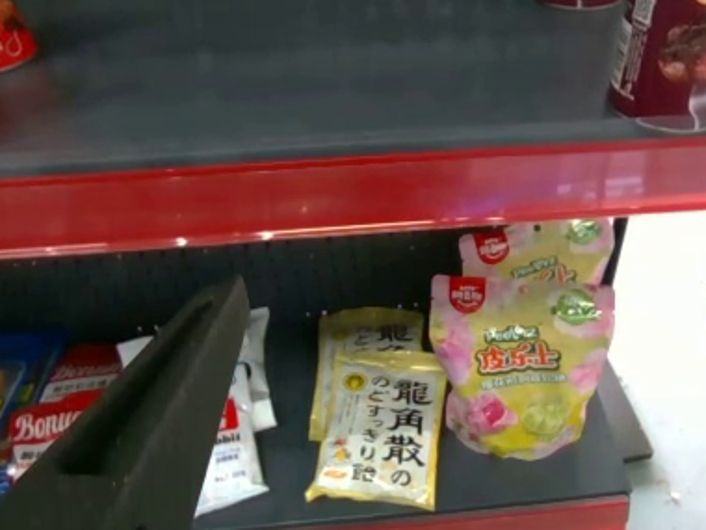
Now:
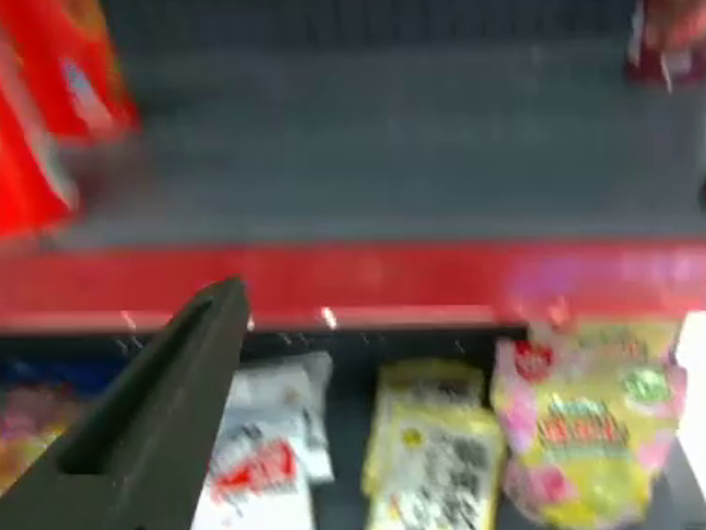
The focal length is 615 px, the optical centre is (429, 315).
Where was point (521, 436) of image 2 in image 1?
[458, 366]
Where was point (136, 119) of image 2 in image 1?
[32, 48]
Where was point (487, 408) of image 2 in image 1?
[427, 348]
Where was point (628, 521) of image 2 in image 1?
[565, 442]
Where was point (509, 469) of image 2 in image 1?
[450, 402]
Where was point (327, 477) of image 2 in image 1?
[271, 423]
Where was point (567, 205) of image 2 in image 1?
[480, 115]
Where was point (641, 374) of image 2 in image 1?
[571, 297]
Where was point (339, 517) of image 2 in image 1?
[284, 462]
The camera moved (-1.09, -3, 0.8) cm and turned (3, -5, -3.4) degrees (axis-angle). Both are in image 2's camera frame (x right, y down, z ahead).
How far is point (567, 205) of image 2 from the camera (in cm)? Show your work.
Same point in image 1: (480, 115)
Lens distortion: small
Corrected for the turn = (480, 115) rotated by (-3, 5, 3.4) degrees = (544, 153)
Disparity in y = 153 - 205 = -52 px
Pixels from centre = 153 - 315 = -162 px
Depth = (focal length · move down - pixels from centre · move ahead) / disparity = (615 · (-3) - (-162) · 0.8) / (-52) = (-1845 - (-129.6)) / (-52) = -1715.4 / (-52) = 33.0 cm
